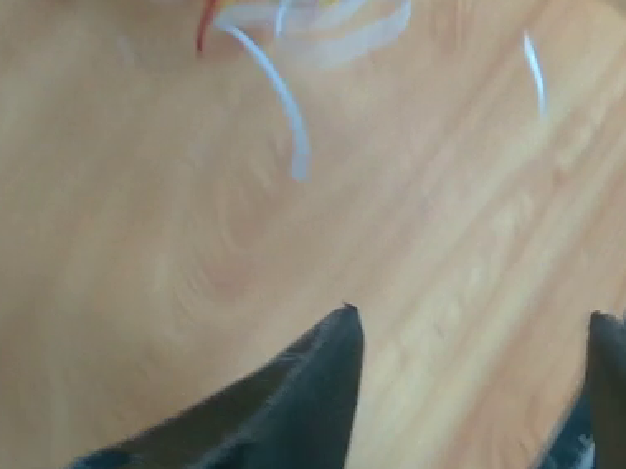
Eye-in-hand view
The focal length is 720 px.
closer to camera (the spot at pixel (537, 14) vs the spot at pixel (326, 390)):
spot at pixel (326, 390)
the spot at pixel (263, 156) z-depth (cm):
27.1
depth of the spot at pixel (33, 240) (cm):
25.5
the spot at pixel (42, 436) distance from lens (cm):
26.0
